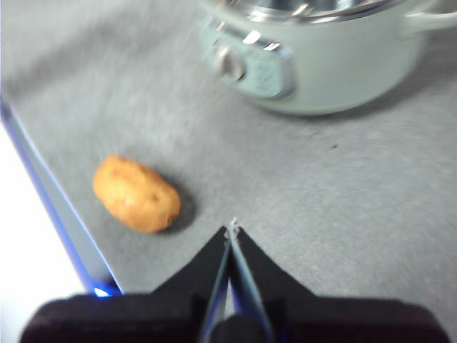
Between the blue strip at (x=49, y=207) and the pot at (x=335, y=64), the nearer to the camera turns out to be the pot.
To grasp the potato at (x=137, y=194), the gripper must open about 58 mm.
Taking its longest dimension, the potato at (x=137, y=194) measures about 95 mm.
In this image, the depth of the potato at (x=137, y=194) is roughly 298 mm.
